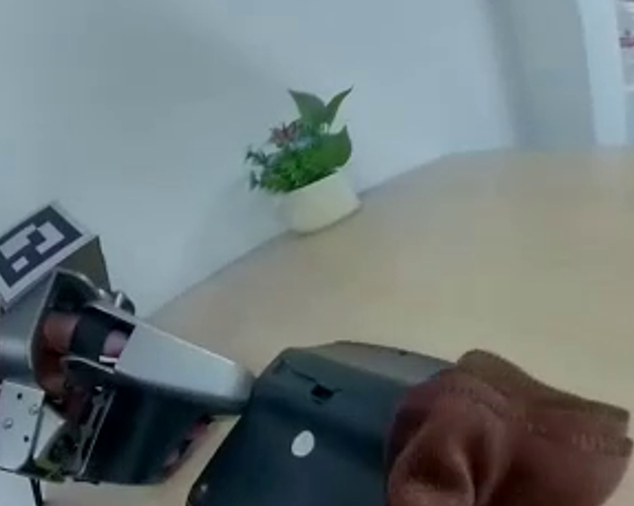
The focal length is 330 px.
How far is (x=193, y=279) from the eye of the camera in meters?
0.629

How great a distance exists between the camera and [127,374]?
0.530ft

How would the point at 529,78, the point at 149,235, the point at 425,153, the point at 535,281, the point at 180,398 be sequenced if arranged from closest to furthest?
the point at 180,398
the point at 535,281
the point at 149,235
the point at 425,153
the point at 529,78

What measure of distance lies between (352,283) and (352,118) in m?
0.537

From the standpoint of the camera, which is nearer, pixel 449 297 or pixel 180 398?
pixel 180 398

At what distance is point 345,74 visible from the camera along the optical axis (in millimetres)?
743

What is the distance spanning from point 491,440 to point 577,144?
132.4 cm

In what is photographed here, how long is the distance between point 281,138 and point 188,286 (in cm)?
29.8

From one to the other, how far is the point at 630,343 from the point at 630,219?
198 mm

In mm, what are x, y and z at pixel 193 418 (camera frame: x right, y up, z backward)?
(-75, -88, -179)

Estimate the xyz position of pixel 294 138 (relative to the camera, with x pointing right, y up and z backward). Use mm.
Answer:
(-39, 182, -559)

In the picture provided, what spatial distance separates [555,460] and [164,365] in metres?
0.183

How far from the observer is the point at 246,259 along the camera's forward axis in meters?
0.624

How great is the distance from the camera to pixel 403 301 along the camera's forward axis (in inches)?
10.46

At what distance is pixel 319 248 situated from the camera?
49.7 cm

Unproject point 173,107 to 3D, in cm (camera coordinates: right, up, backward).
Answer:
(-25.2, 25.2, -59.7)

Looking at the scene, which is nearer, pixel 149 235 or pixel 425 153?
pixel 149 235

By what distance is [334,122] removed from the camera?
0.592m

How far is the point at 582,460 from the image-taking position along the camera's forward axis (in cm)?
7.1

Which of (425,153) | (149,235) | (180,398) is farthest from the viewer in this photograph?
(425,153)

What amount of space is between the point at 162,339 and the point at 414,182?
0.615m

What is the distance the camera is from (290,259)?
50.3 cm

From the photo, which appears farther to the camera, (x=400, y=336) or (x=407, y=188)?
(x=407, y=188)
